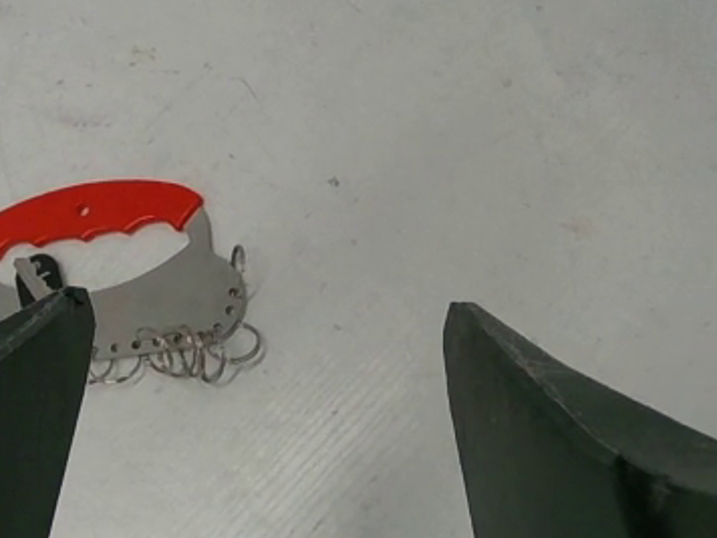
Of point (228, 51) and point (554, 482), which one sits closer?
point (554, 482)

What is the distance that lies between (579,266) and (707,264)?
0.052m

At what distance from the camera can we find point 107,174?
383 mm

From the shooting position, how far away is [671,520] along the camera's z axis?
6.4 cm

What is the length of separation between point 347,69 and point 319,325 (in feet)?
0.421

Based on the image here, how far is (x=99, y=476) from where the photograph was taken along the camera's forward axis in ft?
1.123

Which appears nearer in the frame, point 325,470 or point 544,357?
point 544,357

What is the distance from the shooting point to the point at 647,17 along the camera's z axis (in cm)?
37.8

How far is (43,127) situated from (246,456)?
0.654ft

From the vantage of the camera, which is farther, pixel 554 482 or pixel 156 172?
pixel 156 172

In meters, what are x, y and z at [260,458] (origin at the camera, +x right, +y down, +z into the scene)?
(-0.042, 0.080, 0.338)

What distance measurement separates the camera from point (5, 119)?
39.9 cm

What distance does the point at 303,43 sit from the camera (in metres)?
0.394

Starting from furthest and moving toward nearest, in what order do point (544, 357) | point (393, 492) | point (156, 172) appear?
point (156, 172)
point (393, 492)
point (544, 357)

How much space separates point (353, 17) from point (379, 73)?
3.6 cm

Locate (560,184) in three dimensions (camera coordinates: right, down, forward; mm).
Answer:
(89, -38, 359)

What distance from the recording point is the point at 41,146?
39.2 cm

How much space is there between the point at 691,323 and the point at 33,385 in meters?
0.288

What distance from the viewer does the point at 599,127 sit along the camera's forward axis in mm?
365

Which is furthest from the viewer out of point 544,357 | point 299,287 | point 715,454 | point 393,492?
point 299,287

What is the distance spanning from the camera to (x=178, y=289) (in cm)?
36.1

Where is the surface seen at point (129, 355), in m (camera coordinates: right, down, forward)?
(-0.104, 0.039, 0.353)

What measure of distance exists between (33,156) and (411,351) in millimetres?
216
